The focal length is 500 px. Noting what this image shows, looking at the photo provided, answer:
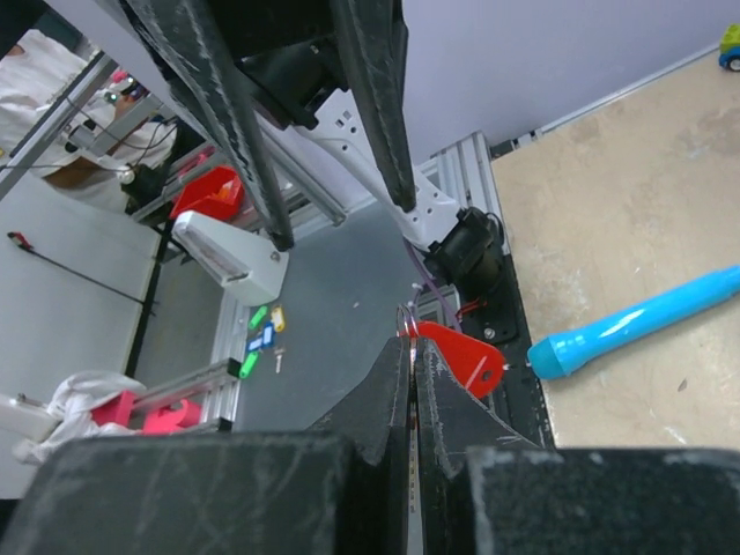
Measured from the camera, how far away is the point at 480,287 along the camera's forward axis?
2.106ft

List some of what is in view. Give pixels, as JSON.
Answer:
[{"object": "thin metal ring", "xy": [409, 319]}, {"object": "red tag", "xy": [458, 359]}]

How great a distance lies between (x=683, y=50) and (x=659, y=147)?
204mm

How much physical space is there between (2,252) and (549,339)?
8.899 feet

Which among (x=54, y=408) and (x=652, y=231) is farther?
(x=54, y=408)

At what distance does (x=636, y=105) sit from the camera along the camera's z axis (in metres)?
0.685

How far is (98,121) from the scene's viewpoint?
3.665 ft

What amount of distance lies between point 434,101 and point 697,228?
1.439 feet

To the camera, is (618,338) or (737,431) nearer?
(737,431)

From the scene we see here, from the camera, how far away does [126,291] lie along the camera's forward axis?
2.957m

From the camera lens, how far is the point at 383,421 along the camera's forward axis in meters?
0.084

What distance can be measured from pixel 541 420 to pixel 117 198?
1.596 metres

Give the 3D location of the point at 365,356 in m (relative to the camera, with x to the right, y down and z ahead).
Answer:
(-0.004, 0.116, 0.738)

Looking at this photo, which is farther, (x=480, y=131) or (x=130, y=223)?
(x=130, y=223)

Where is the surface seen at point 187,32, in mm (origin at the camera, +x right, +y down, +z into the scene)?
(-42, -57, 122)

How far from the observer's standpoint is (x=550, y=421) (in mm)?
536

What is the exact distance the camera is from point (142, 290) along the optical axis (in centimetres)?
306.3

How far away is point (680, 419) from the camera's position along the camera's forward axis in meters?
0.459
